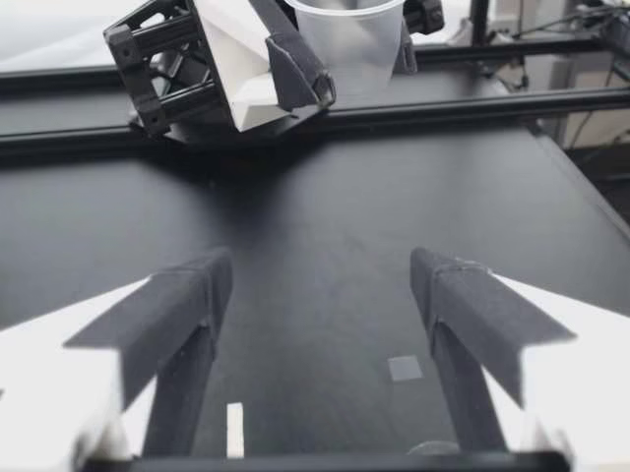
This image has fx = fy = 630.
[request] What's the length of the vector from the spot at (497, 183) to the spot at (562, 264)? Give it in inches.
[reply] ~4.4 in
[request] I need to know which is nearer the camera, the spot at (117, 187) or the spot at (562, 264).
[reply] Pretty sure it's the spot at (562, 264).
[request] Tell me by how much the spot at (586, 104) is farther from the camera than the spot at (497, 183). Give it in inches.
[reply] 3.9 in more distance.
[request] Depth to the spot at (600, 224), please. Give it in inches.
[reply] The depth is 19.5 in.
